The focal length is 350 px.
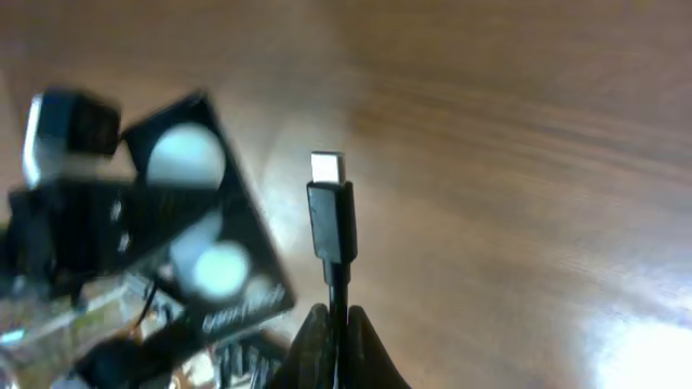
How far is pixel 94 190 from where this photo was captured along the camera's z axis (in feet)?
0.702

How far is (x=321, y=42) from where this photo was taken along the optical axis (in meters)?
0.309

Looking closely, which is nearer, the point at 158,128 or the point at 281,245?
the point at 158,128

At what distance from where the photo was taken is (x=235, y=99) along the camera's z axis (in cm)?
38.3

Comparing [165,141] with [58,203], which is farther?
[165,141]

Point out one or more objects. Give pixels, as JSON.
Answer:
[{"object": "thin black charger cable", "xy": [337, 283]}]

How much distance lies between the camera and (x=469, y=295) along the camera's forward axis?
11.94 inches

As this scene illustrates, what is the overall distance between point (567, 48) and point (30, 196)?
1.098 ft

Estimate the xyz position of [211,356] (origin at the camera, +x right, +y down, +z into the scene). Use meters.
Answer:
(-0.189, 0.234, 0.502)

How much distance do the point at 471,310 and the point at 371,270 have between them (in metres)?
0.099

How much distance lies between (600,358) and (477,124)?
0.199 metres

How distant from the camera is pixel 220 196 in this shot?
9.30 inches

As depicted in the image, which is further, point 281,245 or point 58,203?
point 281,245

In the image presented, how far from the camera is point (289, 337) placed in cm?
45.2

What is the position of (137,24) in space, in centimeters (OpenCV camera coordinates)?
(-25.5, -21.1, 43.2)

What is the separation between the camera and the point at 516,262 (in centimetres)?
27.4

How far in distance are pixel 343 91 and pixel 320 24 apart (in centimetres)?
6.0

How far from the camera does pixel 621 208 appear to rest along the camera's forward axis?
228 millimetres
